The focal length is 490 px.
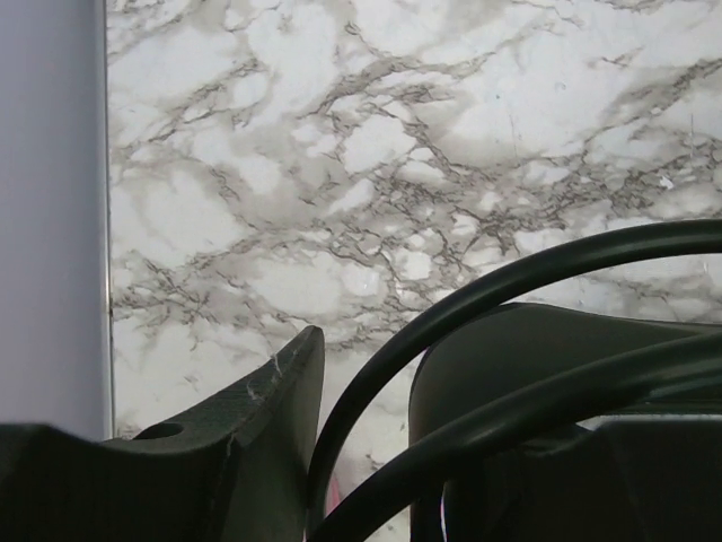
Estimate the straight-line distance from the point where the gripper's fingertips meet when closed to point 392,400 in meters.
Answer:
0.222

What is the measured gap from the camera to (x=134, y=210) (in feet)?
1.517

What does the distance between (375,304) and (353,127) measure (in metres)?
0.137

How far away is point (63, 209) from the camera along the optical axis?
0.486 metres

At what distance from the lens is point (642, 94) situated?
299mm

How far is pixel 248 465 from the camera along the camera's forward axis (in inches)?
2.82

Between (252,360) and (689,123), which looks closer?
(689,123)

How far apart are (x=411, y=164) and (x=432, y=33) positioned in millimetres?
98

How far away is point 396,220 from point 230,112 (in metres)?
0.179

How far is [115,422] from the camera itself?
1.520ft

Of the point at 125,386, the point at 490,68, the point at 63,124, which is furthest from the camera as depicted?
the point at 63,124

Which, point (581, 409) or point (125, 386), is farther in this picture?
point (125, 386)

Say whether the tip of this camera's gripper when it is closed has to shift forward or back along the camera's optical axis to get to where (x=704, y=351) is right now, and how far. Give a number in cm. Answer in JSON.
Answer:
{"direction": "back", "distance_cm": 8.6}

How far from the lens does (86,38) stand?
50.9cm

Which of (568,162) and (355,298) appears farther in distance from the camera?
(355,298)

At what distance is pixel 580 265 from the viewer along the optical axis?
84 millimetres

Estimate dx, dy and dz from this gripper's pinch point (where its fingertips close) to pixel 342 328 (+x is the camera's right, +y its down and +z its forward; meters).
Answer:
(-0.020, 0.023, 0.227)

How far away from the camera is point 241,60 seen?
423 mm

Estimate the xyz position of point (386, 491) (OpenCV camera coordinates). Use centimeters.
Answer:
(0.4, 3.3, 7.4)

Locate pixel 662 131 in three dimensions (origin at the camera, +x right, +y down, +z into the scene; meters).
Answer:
(0.192, -0.089, 0.293)

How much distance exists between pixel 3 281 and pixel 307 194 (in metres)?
0.269

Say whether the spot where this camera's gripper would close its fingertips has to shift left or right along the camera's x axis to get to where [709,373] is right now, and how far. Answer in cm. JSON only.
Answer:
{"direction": "right", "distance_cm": 4.1}

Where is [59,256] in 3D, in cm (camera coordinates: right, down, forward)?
(-28.0, -1.3, 48.0)

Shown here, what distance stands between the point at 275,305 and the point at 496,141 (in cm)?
21.1

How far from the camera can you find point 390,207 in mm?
364

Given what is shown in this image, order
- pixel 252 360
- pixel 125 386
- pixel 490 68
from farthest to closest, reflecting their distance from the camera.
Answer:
pixel 125 386 > pixel 252 360 > pixel 490 68

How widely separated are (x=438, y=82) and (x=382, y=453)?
27.5 centimetres
